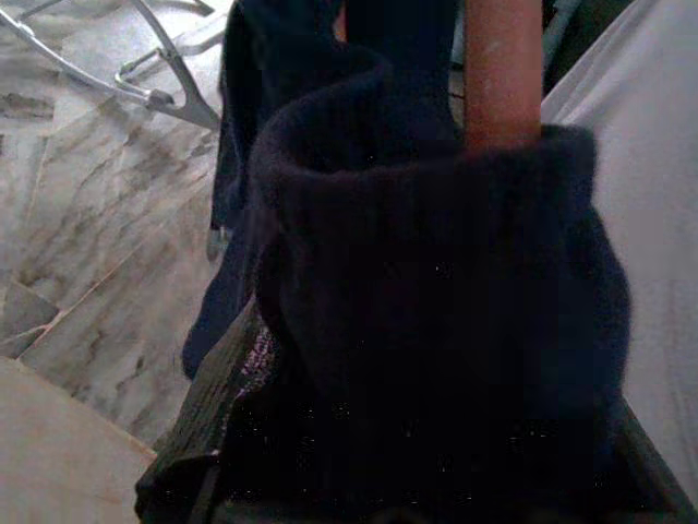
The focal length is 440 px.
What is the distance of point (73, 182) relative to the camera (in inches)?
33.24

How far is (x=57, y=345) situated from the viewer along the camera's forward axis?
0.693 m

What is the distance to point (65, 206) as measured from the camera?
0.817 meters

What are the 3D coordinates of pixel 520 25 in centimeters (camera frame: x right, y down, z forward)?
(2.4, -3.2, 6.0)

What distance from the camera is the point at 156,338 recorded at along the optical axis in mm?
730

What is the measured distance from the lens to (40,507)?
0.585 m

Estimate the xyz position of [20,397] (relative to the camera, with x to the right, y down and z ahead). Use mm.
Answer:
(-482, 207, 645)

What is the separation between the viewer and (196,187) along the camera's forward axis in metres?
0.901

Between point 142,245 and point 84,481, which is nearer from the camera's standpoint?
point 84,481

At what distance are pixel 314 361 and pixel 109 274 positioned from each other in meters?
0.820

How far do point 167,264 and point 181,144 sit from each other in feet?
0.970

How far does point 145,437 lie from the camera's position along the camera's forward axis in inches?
25.76

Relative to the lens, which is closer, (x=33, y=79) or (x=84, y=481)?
(x=84, y=481)

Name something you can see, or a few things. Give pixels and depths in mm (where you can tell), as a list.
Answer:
- pink stem [502,66]: 60 mm
- dark cloth [436,318]

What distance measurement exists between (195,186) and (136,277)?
0.229 metres

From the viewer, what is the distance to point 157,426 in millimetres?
666

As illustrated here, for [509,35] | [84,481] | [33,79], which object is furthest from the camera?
[33,79]

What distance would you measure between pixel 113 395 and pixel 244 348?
728 mm
